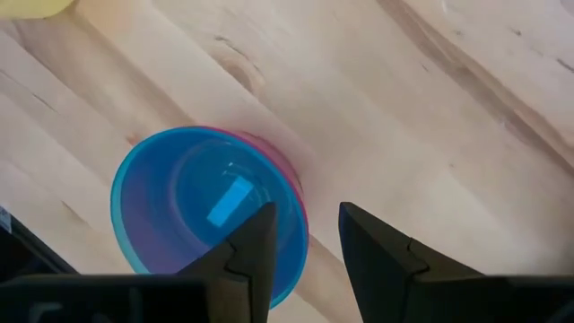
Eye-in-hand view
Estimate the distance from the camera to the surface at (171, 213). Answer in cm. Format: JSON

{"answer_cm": 20.5}

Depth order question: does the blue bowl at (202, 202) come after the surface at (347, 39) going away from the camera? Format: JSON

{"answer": true}

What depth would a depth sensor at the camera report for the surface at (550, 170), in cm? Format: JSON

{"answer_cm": 16.0}

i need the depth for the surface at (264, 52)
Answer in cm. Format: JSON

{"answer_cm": 17.7}

